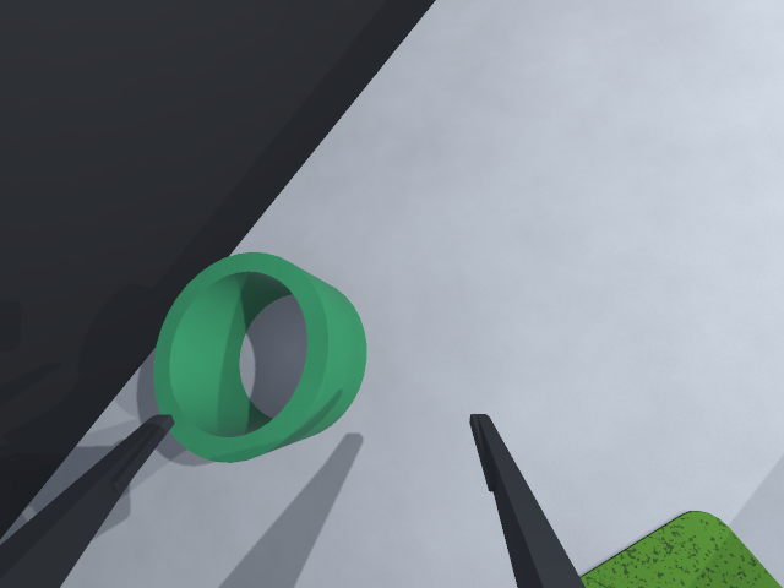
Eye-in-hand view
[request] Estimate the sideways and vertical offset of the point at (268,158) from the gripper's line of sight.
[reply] Lining up the fingers on the point at (268,158) means moving them 0.107m left and 0.068m up.
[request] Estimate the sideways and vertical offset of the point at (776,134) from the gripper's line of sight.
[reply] Lining up the fingers on the point at (776,134) means moving them 0.206m right and 0.087m up.
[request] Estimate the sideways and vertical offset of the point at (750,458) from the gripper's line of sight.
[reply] Lining up the fingers on the point at (750,458) means moving them 0.167m right and 0.031m down.
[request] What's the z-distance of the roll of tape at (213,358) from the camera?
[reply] From the lens, the roll of tape is about 0.183m away.
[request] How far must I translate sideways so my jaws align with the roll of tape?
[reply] Taken left-right from the claw, the roll of tape is located 0.079m left.
